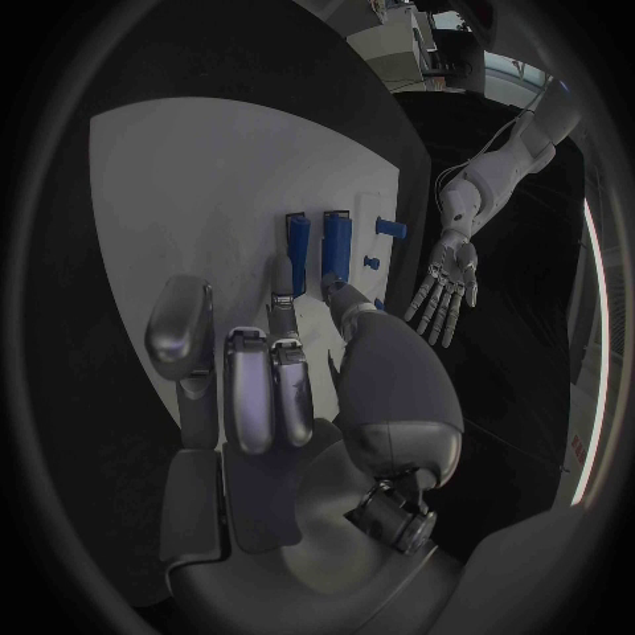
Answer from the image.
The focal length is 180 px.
Say the depth of the point at <356, 168>.
A: 11 centimeters
B: 19 centimeters
B: 19 centimeters
ok so the point at <384, 293> and the point at <218, 246>, which one is further away from the camera in this shot
A: the point at <384, 293>
B: the point at <218, 246>
A: the point at <384, 293>
Range to the point at <420, 212>?
A: 77 centimeters
B: 47 centimeters
B: 47 centimeters
Estimate the camera's range to the point at <347, 232>.
A: 32 centimeters
B: 15 centimeters
B: 15 centimeters
